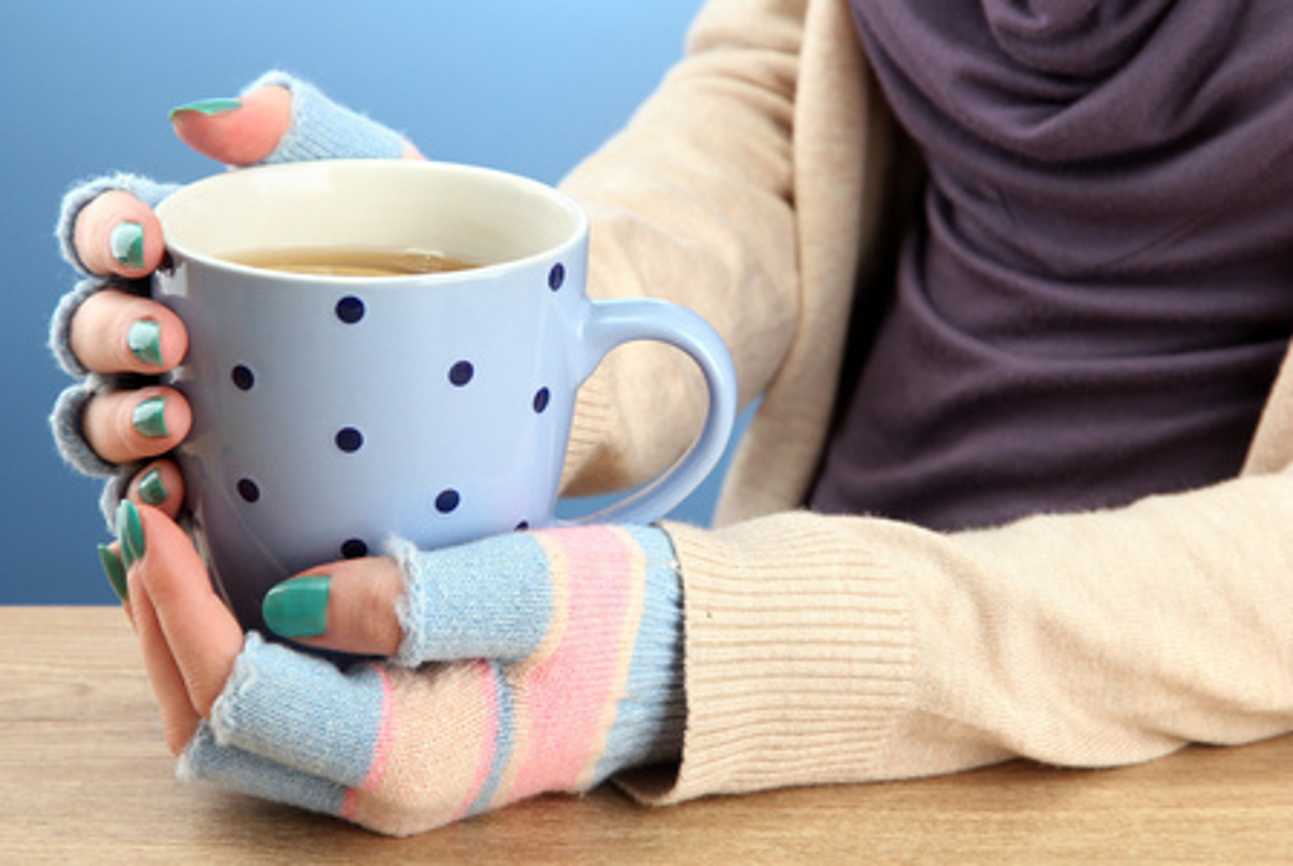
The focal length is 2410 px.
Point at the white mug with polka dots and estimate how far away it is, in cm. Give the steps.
Position in the image: (396, 365)
Endpoints: (177, 376), (720, 342)
Span in the image = √((720 − 177)² + (376 − 342)²) = 544 px
Real span ≈ 12.3 cm
Distance = focal length × real span / span in the image = 2410 × 12.3 / 544 = 54.5 cm
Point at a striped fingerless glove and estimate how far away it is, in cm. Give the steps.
Position in the image: (471, 688)
Endpoints: (183, 775), (679, 613)
Span in the image = √((679 − 183)² + (775 − 613)²) = 522 px
Real span ≈ 12.1 cm
Distance = focal length × real span / span in the image = 2410 × 12.1 / 522 = 55.9 cm
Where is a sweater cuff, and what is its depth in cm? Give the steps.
Position in the image: (786, 659)
Endpoints: (740, 792), (832, 521)
Span in the image = √((832 − 740)² + (792 − 521)²) = 286 px
Real span ≈ 7.1 cm
Distance = focal length × real span / span in the image = 2410 × 7.1 / 286 = 59.8 cm
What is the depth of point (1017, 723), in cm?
60.7
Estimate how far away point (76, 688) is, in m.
0.64
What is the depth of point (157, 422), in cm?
55.5
